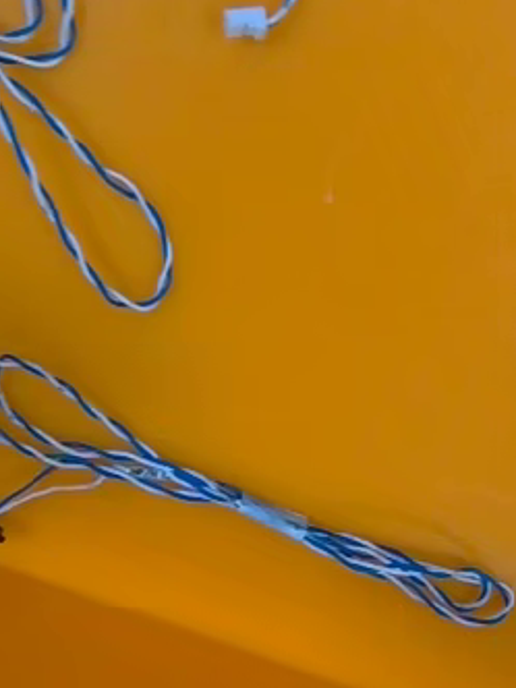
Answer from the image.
What's the camera depth reading for the surface at (363, 318)? Tell me briefly. The distance from the camera to the surface at (363, 318) is 188 millimetres.
Looking at this photo, what's the depth of the surface at (388, 421)? Tell me briefly. From the lens, the surface at (388, 421) is about 197 millimetres away.
How far is it from the surface at (388, 421) over to the surface at (218, 637)? Tell me briefly. The straight-line distance between the surface at (388, 421) and the surface at (218, 637) is 78 millimetres.
Range to the surface at (409, 342)? Tell me briefly. From the viewpoint of this photo, the surface at (409, 342) is 189 millimetres away.
